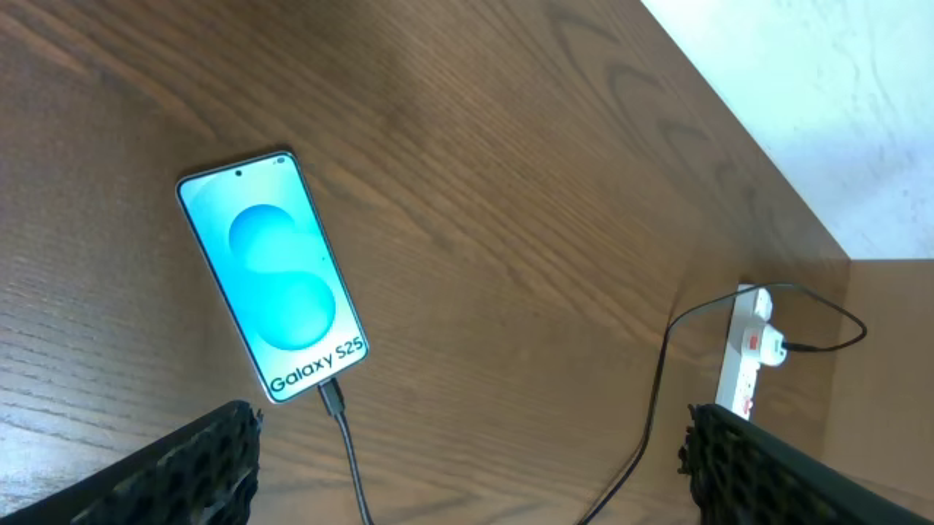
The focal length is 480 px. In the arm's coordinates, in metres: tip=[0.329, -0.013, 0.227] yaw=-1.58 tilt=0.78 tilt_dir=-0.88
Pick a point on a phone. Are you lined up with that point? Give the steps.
Phone: at (248, 204)
Where the gripper would land if it went straight down: (229, 320)
Error right in the picture ≈ 0.008 m
Error up in the picture ≈ 0.069 m
Picture right, in the arm's axes = (cos(yaw), sin(yaw)) = (cos(-1.58), sin(-1.58)) = (-0.009, -1.000)
Picture up, in the arm's axes = (-sin(yaw), cos(yaw)) = (1.000, -0.009)
Move = error right * picture right + error up * picture up = 0.008 * (-0.009, -1.000) + 0.069 * (1.000, -0.009) = (0.069, -0.009) m
Target = tip + move = (0.329, -0.013) + (0.069, -0.009) = (0.398, -0.022) m
Length of the move = sqrt(0.069^2 + (-0.009)^2) = 0.070 m
Lined up (within 0.02 m)? 0.070 >= 0.02, so no
